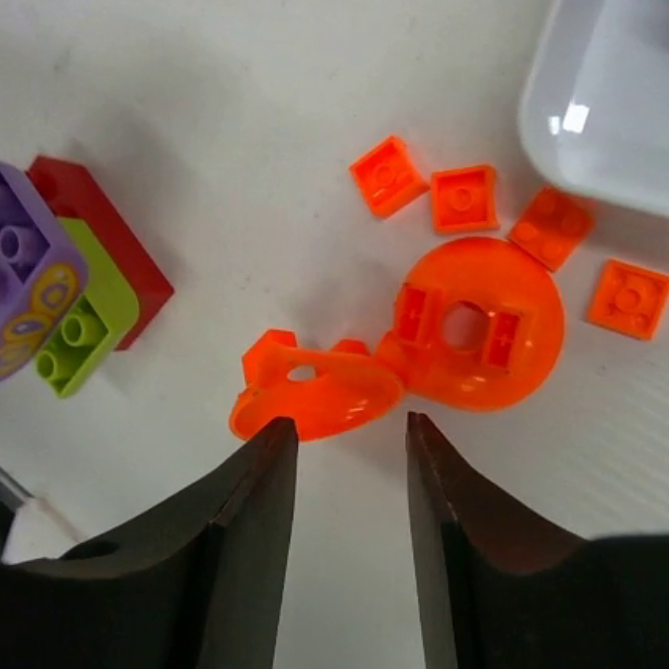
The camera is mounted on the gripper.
Is it a move to the right to line the TCP up with the white tray located at <647, 114>?
=> yep
Is it a move to the right to line the TCP up with the lime green brick located at <97, 321>?
=> nope
Is it a move to the right to line the TCP up with the purple brick located at <7, 276>?
=> nope
Project the fingertip-to-white tray located at <647, 114> vector onto the approach axis: how long is it? Answer in centimetres. Round it. Spell it out.
=> six centimetres
